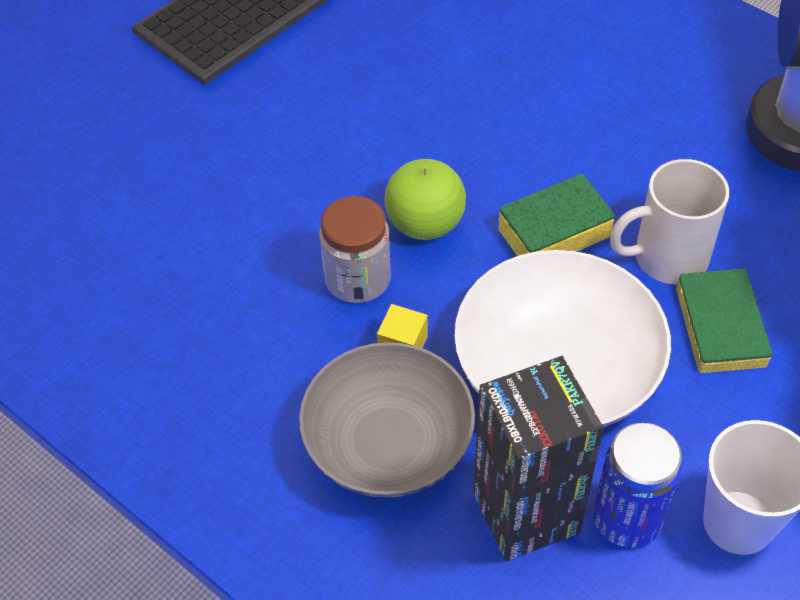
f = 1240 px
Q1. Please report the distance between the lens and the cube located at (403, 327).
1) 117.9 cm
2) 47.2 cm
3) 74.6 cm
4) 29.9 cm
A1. 1)

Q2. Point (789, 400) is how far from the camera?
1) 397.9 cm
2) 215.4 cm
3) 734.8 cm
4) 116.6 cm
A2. 4)

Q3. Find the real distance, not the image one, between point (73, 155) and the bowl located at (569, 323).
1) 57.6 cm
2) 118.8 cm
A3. 1)

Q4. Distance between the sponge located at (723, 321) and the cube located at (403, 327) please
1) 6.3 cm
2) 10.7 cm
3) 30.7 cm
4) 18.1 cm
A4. 3)

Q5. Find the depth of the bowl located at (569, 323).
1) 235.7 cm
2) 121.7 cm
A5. 2)

